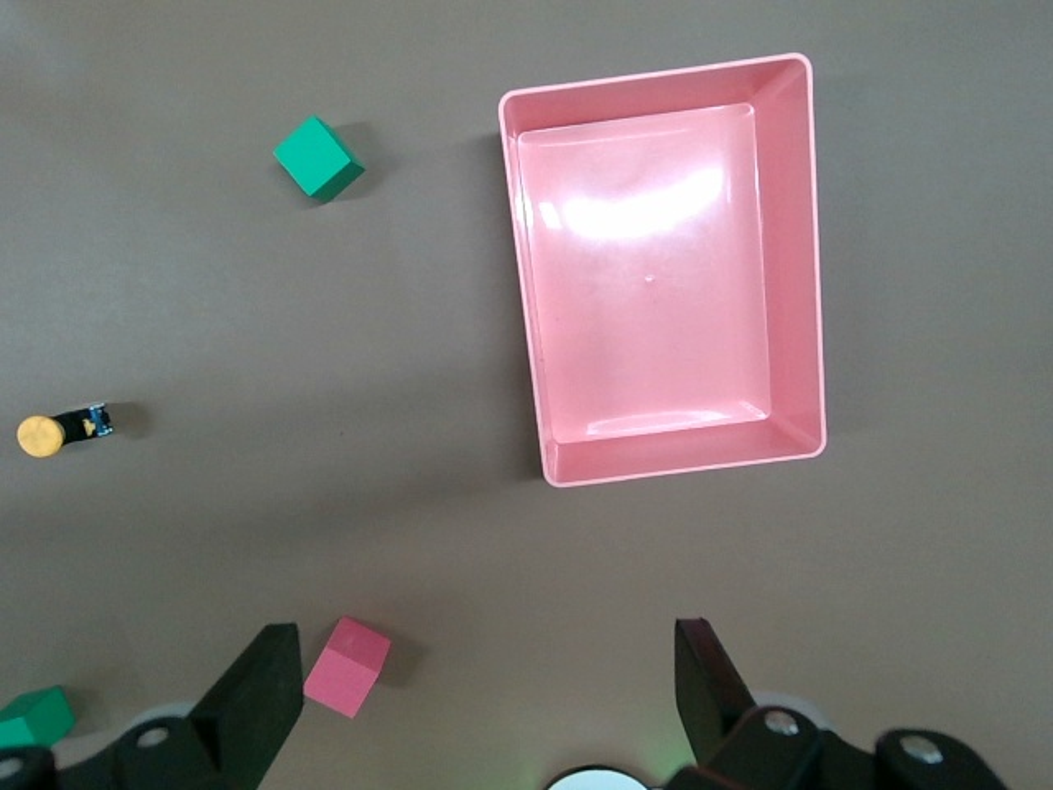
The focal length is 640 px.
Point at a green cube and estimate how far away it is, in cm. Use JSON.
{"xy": [316, 157], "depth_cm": 54.2}
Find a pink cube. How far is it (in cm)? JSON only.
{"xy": [346, 673], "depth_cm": 62.9}
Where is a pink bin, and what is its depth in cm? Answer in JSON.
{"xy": [663, 188], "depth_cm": 59.2}
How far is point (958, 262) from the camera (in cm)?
60.2
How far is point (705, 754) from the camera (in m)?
0.12
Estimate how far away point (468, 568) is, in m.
0.67
